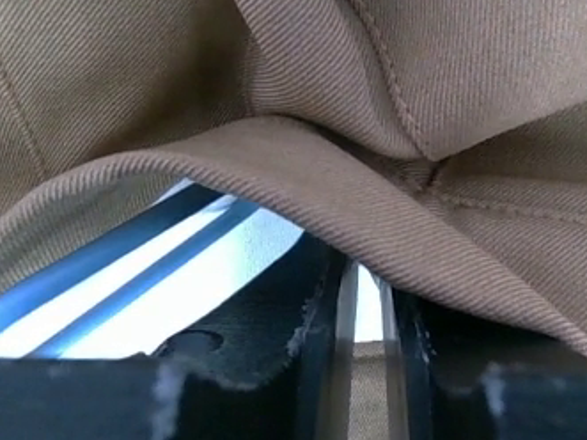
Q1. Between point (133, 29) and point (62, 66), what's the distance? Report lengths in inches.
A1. About 0.7in.

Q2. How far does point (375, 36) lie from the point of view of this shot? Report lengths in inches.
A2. About 6.0in.

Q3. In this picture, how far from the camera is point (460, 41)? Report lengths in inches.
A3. About 5.8in.

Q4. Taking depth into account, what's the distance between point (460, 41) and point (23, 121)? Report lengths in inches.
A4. About 4.1in.

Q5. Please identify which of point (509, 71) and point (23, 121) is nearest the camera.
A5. Point (509, 71).

